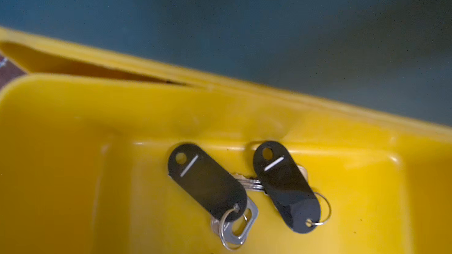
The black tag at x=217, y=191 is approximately 2.2 centimetres in width.
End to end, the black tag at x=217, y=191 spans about 4.9 centimetres.
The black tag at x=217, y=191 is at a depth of 11.0 centimetres.
